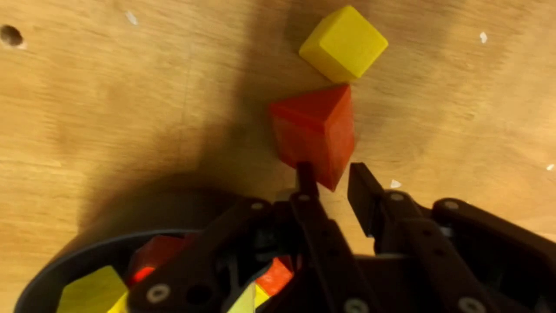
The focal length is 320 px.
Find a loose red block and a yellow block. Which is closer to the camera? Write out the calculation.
Loose red block: pixel (302, 138), depth ≈ 16.0 cm
Yellow block: pixel (349, 44), depth ≈ 14.0 cm
Depths: 14.0 < 16.0
Closer: yellow block
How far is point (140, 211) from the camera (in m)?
0.154
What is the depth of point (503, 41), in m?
0.173
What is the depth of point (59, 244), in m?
0.212
